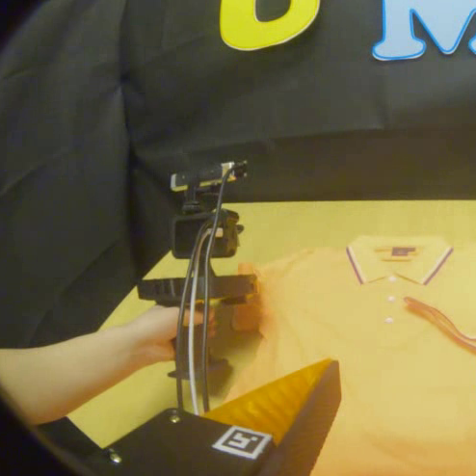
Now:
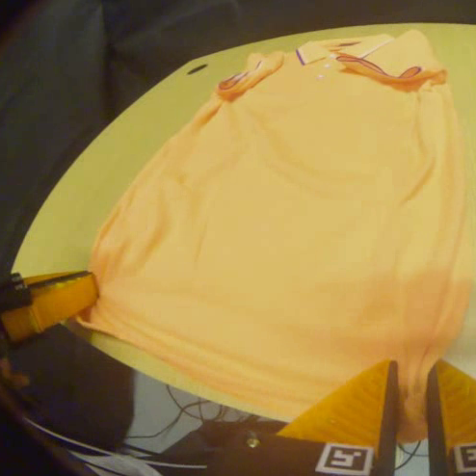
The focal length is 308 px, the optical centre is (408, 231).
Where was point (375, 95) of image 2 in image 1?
[450, 359]
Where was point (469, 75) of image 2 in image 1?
out of view
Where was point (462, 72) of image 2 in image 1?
out of view
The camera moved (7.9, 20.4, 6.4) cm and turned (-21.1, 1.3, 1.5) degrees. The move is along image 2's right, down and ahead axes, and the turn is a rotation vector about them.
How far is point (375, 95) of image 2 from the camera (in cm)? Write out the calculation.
Same point in image 1: (450, 359)
Lens distortion: too large to triangulate
Depth: about 30.2 cm
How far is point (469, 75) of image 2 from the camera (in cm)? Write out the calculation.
Same point in image 1: out of view, so can't triangulate
Depth: about 34.2 cm
